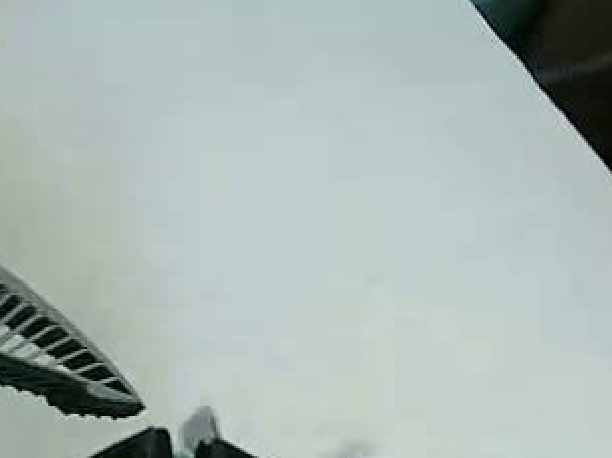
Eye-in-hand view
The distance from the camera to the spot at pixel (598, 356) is 20.0 in.
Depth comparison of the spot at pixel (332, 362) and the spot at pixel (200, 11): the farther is the spot at pixel (200, 11).
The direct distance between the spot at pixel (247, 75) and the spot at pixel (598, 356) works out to 10.0 in.
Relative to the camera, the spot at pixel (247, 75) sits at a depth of 21.5 in.
